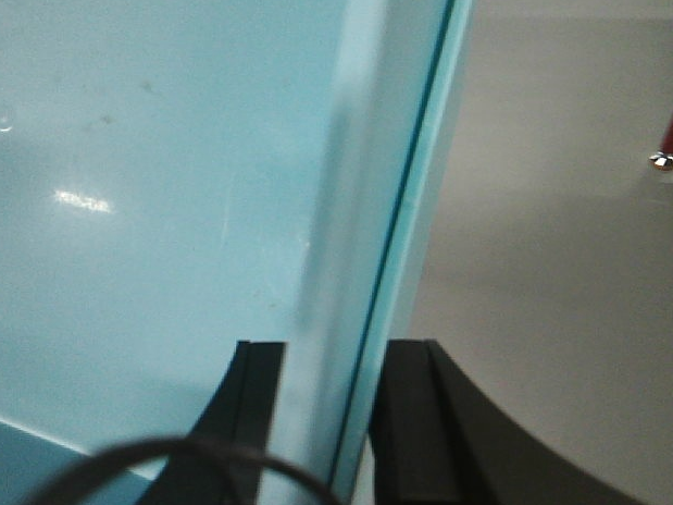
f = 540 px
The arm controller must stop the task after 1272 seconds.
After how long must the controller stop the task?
1272 seconds
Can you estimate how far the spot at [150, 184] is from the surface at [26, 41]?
About 7.7 centimetres, straight-line.
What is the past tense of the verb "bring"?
The past tense of "bring" is "brought".
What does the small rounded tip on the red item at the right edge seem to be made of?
Shiny metal
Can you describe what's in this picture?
Two dark gripper fingers are on either side of the edge of a glossy light blue object, with a plain grey surface to the right and part of a red item at the far right edge.
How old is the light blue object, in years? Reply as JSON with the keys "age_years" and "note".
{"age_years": null, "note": "The object's age can't be told from the photo."}
